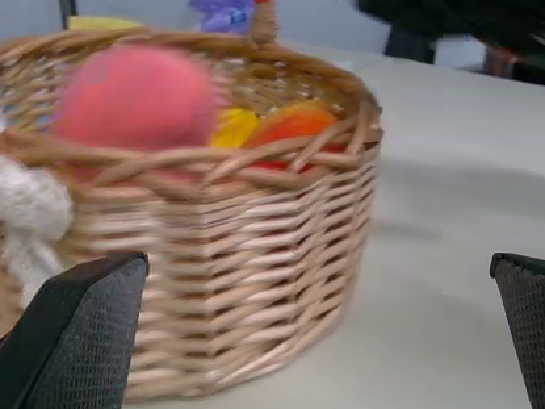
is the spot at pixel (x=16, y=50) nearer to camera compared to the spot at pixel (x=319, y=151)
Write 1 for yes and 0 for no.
0

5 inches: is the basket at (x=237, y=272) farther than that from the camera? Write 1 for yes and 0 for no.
1

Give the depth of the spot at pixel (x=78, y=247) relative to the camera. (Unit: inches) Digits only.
6.4

